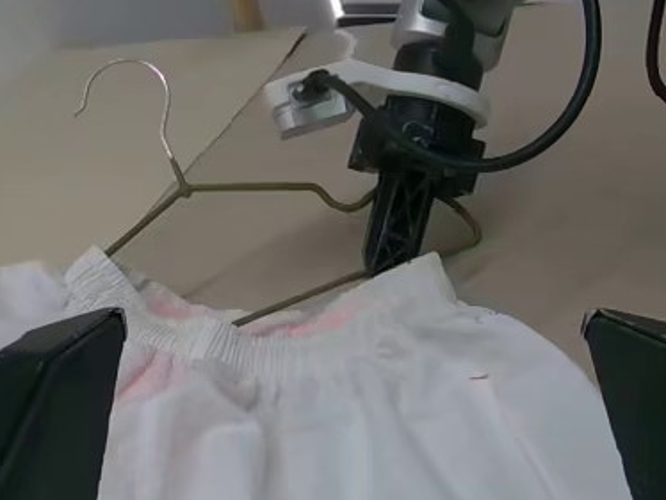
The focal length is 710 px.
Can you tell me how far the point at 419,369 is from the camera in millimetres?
342

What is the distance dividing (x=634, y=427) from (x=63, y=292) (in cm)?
37.5

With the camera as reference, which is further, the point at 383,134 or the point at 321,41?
the point at 321,41

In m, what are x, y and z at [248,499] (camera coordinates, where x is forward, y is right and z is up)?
(0.299, -0.038, -0.110)

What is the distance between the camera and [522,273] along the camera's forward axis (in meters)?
0.39

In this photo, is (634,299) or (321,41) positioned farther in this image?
(321,41)

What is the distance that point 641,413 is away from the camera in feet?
0.30

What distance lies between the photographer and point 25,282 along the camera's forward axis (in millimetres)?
416

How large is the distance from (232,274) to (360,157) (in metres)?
0.11

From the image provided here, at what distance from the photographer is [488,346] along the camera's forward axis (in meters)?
0.34

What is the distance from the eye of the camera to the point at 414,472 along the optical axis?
0.980 feet

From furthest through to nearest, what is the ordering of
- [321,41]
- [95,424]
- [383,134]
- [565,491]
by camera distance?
[321,41], [383,134], [565,491], [95,424]

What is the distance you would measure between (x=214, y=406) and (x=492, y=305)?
156 mm

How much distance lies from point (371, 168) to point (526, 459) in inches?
7.24

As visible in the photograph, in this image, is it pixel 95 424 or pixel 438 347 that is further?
pixel 438 347

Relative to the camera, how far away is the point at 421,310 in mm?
369

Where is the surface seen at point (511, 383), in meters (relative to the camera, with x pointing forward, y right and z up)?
(0.322, 0.081, -0.061)

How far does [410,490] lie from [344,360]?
0.272 ft

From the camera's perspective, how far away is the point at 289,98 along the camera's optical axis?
0.37 m

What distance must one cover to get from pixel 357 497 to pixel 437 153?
0.593ft

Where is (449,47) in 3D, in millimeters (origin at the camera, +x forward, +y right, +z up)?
(385, 61, 108)

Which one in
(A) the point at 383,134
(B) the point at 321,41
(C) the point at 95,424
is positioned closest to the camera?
(C) the point at 95,424

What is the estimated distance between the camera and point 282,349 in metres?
0.37
